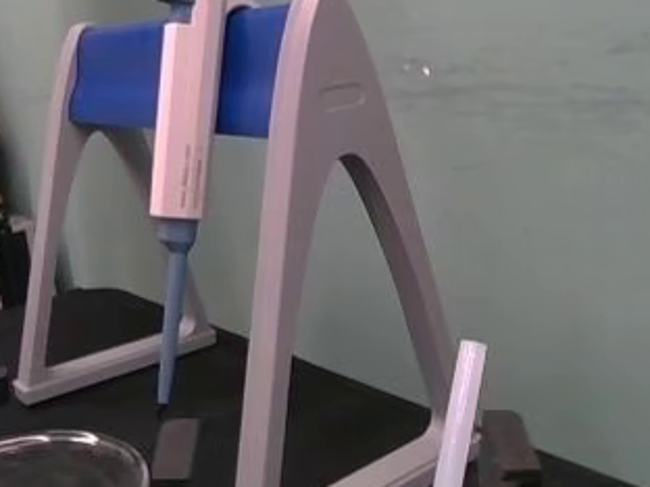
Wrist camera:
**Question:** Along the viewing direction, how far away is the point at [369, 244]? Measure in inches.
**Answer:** 37.0 in

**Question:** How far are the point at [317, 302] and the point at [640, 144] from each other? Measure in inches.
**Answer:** 19.0 in

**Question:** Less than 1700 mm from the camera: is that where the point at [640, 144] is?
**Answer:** yes

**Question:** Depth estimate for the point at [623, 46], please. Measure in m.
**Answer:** 0.660 m

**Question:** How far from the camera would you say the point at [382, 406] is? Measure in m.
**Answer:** 0.560 m

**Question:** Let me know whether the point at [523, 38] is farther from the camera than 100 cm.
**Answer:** no

